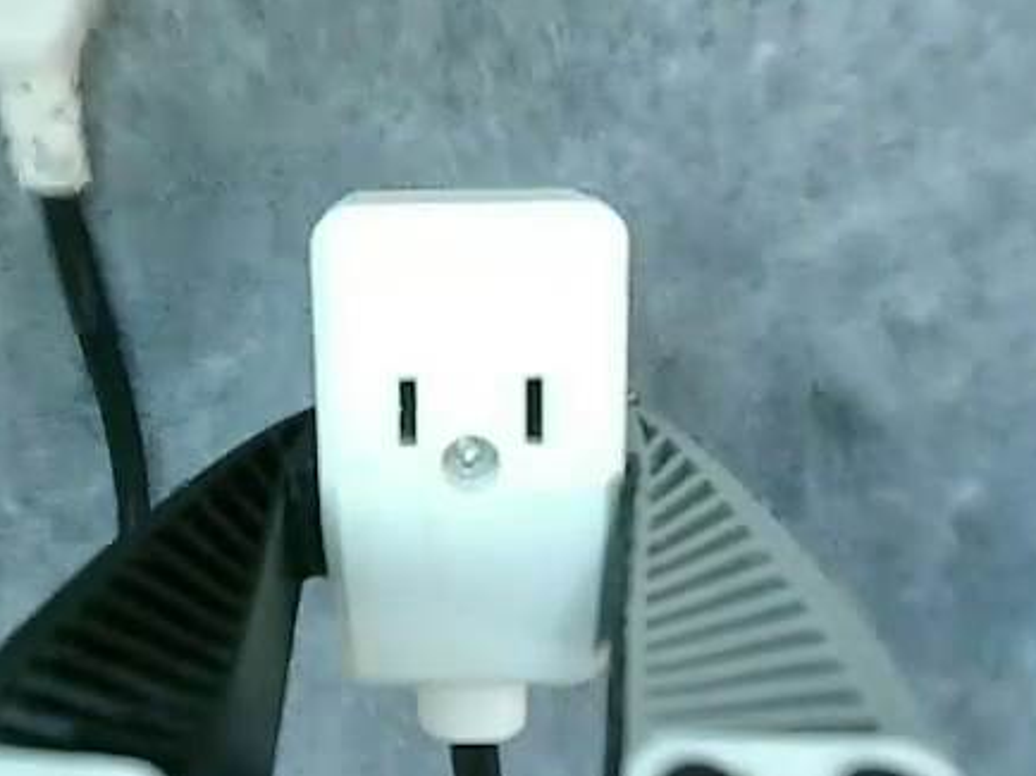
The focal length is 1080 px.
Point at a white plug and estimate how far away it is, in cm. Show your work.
Pixel: (469, 309)
Edges: (321, 466), (621, 466)
Span in the image = 621 − 321 = 300 px
Actual span ≈ 3.2 cm
Distance from the camera = focal length × actual span ÷ span in the image = 1080 × 3.2 ÷ 300 = 11.5 cm
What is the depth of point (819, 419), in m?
0.153
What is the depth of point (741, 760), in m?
0.077
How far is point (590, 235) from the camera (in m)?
0.109
